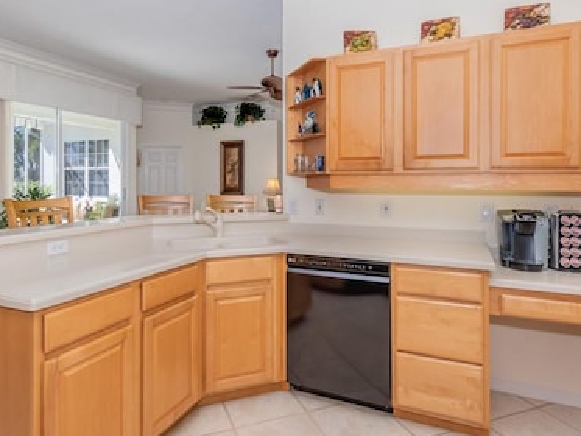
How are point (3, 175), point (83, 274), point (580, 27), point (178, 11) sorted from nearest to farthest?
point (83, 274) → point (580, 27) → point (178, 11) → point (3, 175)

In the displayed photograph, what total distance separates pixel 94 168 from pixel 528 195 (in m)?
6.24

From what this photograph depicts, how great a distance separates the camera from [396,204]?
9.25 feet

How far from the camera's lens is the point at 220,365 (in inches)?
93.3

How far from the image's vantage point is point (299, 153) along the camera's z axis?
3.06 metres

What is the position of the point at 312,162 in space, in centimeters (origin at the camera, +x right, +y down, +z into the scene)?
(15, -39, 294)

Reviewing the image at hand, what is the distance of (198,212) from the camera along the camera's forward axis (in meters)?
2.77

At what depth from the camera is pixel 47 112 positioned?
5.63 metres

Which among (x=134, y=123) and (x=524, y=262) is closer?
(x=524, y=262)

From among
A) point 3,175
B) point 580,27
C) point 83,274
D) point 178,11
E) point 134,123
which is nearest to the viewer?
point 83,274

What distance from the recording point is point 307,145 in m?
3.05

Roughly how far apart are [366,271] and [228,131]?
6085 mm

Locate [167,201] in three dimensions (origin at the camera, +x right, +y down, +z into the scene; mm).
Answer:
(-1143, -151, 3871)

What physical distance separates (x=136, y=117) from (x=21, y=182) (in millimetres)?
2162

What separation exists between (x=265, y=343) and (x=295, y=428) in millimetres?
497

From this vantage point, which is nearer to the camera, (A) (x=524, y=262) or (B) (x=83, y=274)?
(B) (x=83, y=274)

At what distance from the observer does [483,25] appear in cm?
251

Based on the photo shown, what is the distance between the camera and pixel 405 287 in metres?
2.16

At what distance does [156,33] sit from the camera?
15.1ft

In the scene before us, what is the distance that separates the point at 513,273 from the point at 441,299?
1.28ft

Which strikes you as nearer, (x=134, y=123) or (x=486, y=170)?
(x=486, y=170)

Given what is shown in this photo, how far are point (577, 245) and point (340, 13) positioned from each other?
2.07 m

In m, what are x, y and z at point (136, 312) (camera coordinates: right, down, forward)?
(-0.66, 0.40, 1.78)
